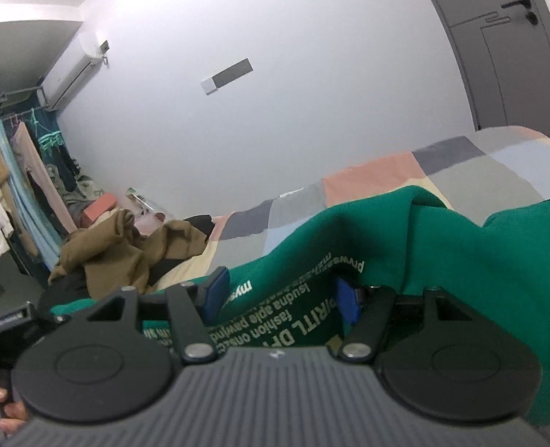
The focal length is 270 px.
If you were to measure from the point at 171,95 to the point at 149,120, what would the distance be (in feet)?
0.839

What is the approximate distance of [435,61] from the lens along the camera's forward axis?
1.273 metres

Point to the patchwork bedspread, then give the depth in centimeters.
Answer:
(383, 173), 59.0 centimeters

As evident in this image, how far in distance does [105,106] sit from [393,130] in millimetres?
2164

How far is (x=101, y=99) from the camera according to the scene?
1.642 metres

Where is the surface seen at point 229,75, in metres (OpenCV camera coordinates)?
(-0.296, -0.949, 1.517)

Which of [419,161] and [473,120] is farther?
[473,120]

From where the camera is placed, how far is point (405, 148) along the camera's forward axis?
1579mm

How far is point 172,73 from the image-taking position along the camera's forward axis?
1.533 metres

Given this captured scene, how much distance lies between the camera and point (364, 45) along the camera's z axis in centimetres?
132.0

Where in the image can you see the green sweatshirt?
(456,260)

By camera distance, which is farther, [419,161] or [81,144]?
[81,144]

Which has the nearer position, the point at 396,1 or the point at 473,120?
the point at 396,1

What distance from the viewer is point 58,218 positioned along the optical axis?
136.3cm

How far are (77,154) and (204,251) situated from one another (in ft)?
6.861

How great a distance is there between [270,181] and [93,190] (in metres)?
1.514

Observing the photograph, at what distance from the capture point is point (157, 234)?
750 millimetres

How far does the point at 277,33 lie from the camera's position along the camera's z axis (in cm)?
135.8

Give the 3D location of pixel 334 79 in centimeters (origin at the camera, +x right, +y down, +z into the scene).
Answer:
(36.9, -88.8, 145.4)
